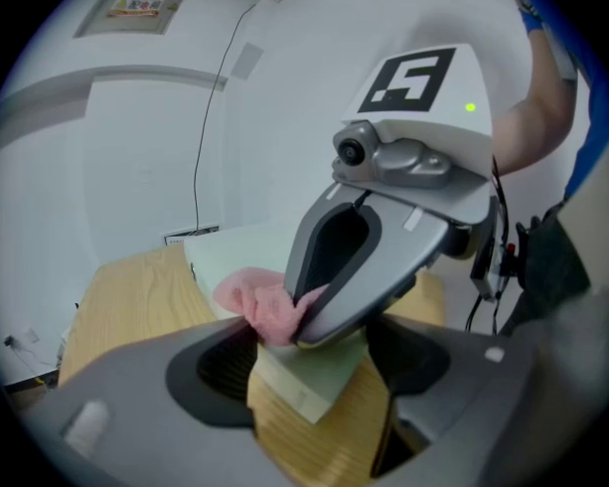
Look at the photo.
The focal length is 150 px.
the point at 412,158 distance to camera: 3 inches
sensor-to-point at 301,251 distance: 5 inches
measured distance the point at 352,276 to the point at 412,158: 3 inches
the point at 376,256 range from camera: 3 inches
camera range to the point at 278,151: 20 inches
